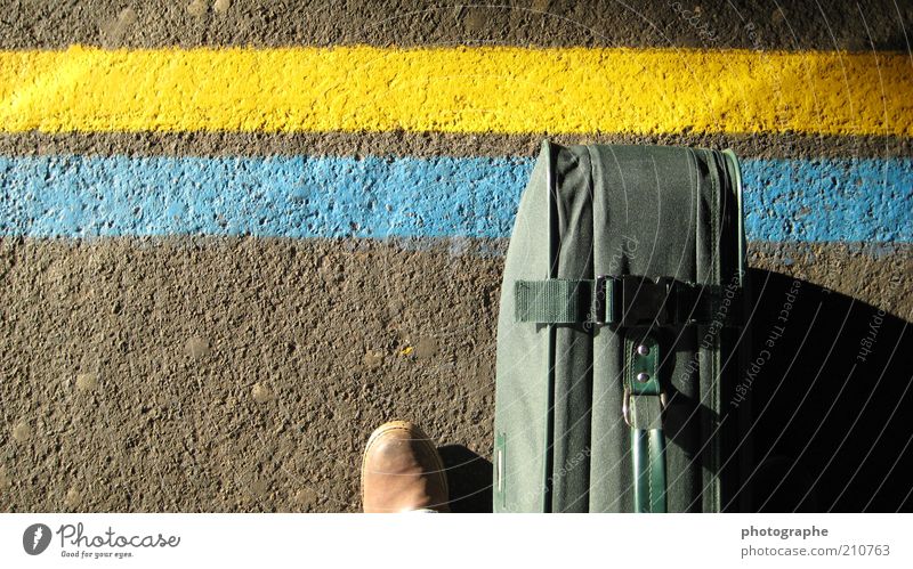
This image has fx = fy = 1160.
Of the brown leather shoe located at [402, 471] and the strap buckle located at [633, 301], nearest the camera position is the strap buckle.
From where the picture was taken, the green suitcase located at [623, 336] is about 108.0 cm away.
The distance between the lens and the black webbing strap located at [616, 302] is 107.1 cm.
